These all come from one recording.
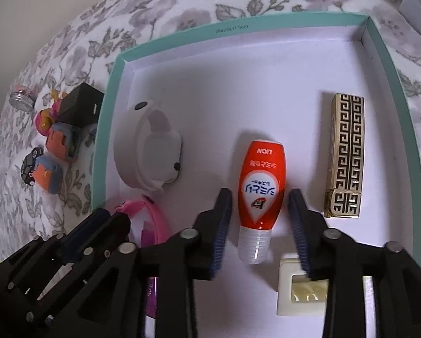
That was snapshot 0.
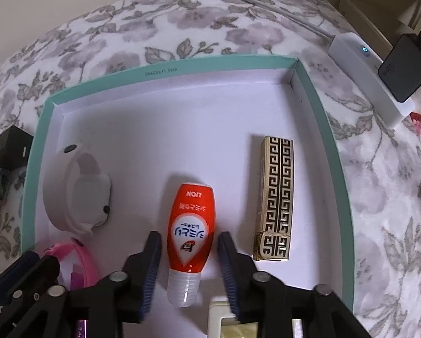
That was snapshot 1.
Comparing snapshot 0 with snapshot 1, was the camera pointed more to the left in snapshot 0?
Yes.
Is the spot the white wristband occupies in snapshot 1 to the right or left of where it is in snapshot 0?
Left.
